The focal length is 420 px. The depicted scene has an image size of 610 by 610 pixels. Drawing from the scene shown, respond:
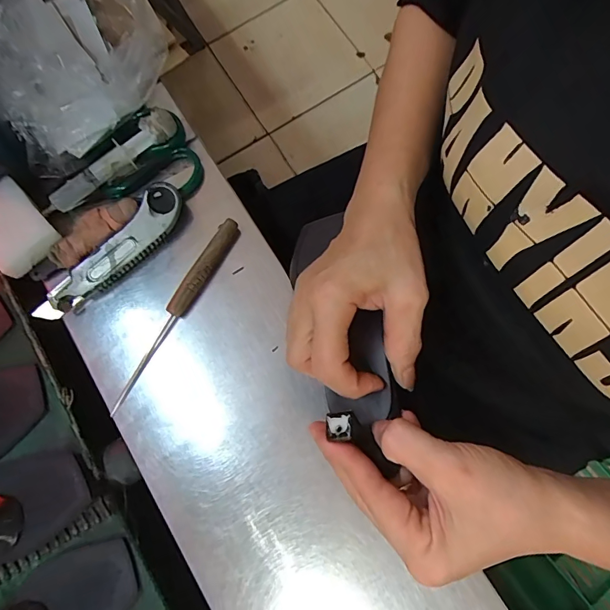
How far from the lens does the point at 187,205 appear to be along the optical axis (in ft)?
1.338

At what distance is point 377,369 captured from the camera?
273 millimetres

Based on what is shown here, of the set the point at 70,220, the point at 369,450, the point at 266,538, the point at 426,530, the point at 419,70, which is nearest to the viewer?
the point at 426,530

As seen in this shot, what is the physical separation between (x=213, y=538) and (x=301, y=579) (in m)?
0.078

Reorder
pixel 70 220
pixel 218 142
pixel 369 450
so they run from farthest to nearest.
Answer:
pixel 218 142 > pixel 70 220 > pixel 369 450

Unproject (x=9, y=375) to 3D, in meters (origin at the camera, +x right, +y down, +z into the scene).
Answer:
(-0.277, 0.066, 0.390)

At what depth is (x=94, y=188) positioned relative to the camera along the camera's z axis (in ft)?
1.279

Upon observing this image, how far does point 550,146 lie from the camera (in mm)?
199

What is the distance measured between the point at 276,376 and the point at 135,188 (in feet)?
0.757

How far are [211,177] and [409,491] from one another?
0.329 m

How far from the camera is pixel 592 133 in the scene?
0.186 metres

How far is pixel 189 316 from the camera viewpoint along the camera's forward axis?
0.378m

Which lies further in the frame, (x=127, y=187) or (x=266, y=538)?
(x=127, y=187)

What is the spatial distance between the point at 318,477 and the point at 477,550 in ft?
0.522

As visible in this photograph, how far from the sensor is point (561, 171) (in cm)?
19.9

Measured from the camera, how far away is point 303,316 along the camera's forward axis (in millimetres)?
267

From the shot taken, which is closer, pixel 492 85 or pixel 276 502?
pixel 492 85

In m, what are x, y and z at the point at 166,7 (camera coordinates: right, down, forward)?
(-0.420, -0.905, 1.263)

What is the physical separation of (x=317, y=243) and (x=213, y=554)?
27.6 cm

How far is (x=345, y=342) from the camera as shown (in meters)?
0.244

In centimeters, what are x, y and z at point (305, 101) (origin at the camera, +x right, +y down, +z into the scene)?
(0.3, -68.2, 139.0)

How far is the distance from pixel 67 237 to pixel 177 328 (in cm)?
13.4

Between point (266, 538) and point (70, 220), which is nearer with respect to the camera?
point (266, 538)
